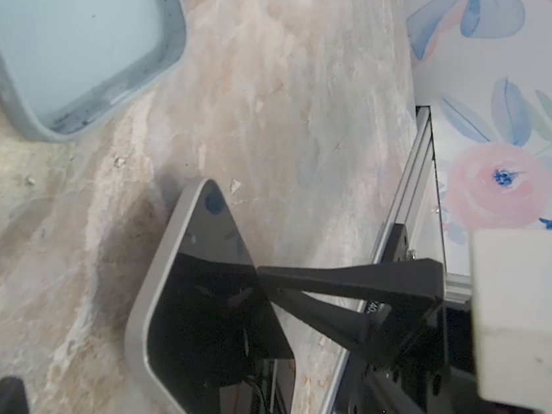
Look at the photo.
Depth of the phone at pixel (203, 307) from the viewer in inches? approximately 6.4 inches
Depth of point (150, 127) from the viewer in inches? approximately 6.1 inches
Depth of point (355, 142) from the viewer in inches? approximately 14.4 inches
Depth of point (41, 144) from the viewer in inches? approximately 4.5 inches
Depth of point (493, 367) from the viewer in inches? approximately 4.6 inches
